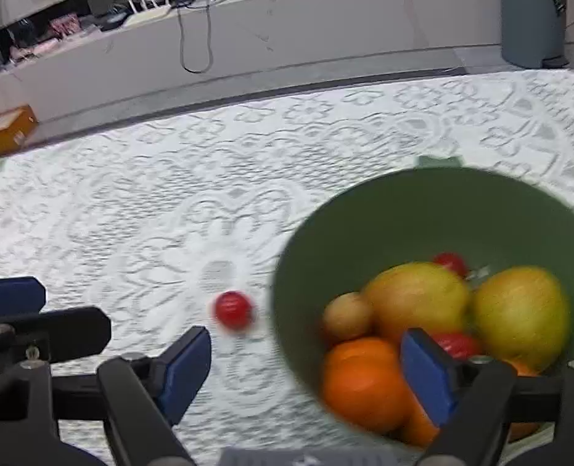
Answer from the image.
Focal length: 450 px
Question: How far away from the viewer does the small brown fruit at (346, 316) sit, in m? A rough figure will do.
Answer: 0.26 m

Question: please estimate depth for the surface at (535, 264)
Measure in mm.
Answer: 279 mm

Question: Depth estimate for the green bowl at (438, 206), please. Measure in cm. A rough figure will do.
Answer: 31 cm

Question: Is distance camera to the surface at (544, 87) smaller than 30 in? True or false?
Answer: true

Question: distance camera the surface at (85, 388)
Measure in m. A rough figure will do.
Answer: 0.08 m

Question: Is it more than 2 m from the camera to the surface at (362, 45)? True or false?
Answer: false

